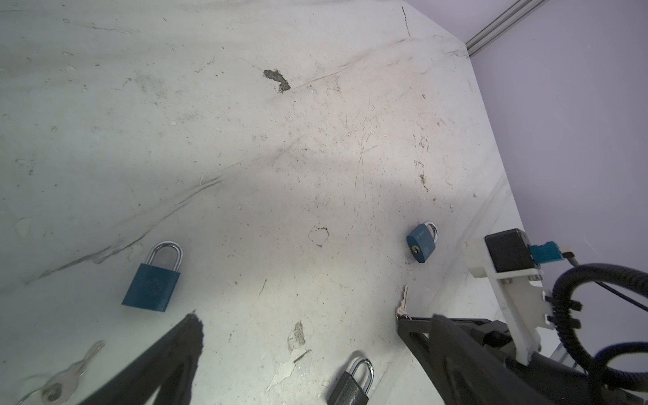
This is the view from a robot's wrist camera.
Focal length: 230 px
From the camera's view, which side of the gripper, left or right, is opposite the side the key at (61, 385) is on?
right
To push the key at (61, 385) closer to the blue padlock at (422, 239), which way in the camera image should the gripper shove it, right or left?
right
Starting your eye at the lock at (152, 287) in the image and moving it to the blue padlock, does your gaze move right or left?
right
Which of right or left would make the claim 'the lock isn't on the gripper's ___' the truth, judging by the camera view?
right
